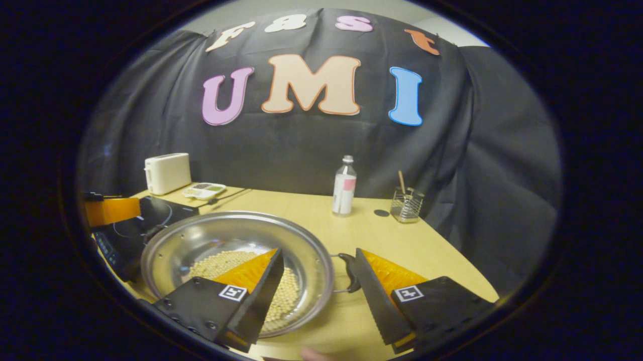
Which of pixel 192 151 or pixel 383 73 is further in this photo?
pixel 192 151

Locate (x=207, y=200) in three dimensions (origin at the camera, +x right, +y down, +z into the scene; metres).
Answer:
(-0.407, 0.066, 0.463)

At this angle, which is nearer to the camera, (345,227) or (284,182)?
(345,227)

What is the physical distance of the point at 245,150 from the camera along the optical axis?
1.943 feet

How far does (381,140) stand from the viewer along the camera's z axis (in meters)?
0.569

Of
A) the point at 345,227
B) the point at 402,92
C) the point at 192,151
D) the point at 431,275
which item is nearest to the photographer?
the point at 431,275

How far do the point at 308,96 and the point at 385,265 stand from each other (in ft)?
1.991

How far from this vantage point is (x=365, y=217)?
48.3 centimetres

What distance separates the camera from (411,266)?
9.97 inches

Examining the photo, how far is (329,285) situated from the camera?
0.147m

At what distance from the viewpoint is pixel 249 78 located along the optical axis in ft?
1.560

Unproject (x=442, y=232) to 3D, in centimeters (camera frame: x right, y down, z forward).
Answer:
(61.9, 28.2, 62.8)

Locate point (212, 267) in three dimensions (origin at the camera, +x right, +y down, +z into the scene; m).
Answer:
(-0.194, 0.168, 0.197)

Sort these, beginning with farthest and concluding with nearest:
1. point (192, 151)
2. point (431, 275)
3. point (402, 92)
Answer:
point (192, 151)
point (402, 92)
point (431, 275)

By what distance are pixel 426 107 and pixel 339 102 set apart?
37.7 centimetres

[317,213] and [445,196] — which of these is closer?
[317,213]

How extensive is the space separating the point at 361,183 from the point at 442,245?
1.339ft

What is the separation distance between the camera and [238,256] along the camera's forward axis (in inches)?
9.85

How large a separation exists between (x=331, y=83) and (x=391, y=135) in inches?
12.60

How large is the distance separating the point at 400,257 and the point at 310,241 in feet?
0.694

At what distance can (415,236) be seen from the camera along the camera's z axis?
37.1 cm

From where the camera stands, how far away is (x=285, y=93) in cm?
50.4

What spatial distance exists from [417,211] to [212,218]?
542mm
